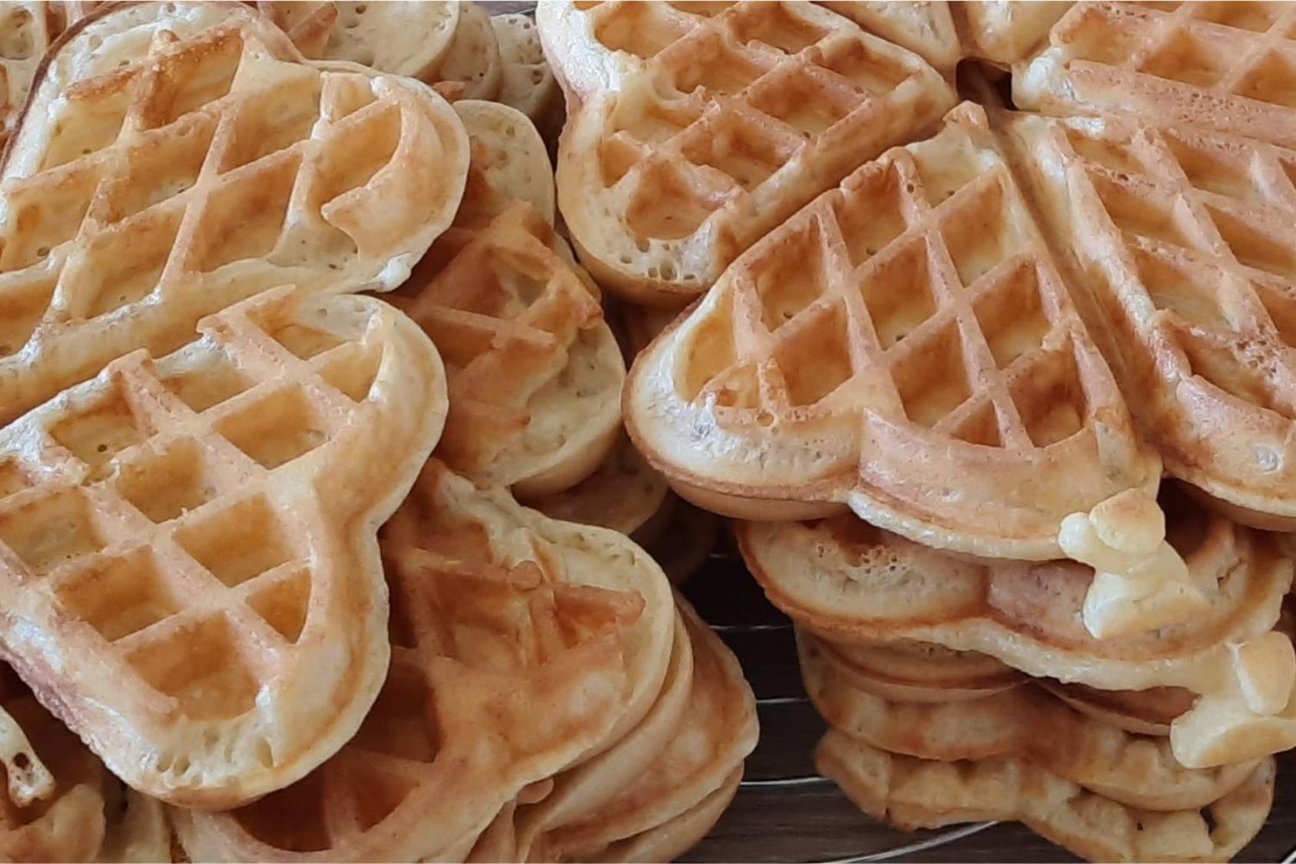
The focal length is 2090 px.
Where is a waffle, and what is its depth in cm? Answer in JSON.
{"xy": [896, 368], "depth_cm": 33.1}
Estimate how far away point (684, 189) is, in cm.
36.6
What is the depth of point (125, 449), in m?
0.321
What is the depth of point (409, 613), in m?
0.319
